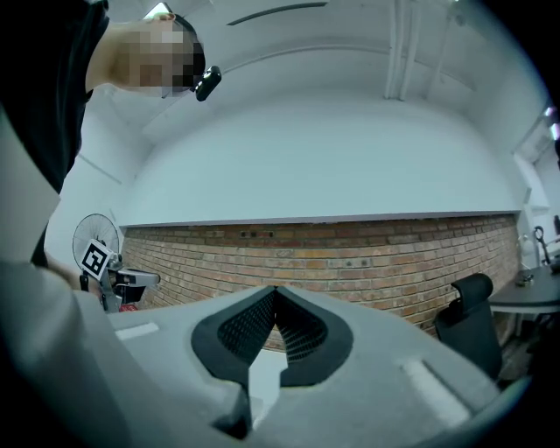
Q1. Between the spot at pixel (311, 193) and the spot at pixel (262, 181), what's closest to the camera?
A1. The spot at pixel (311, 193), by the look of it.

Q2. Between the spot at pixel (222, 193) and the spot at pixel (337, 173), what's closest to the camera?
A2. The spot at pixel (337, 173), by the look of it.

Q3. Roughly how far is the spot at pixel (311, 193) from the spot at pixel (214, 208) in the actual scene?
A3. It's about 61.3 cm.

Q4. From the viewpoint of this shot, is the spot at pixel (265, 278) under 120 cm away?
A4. Yes

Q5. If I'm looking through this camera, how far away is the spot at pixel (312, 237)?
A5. Somewhere near 74.0 cm.

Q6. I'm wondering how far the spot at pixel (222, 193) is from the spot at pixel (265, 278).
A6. ~60.8 cm

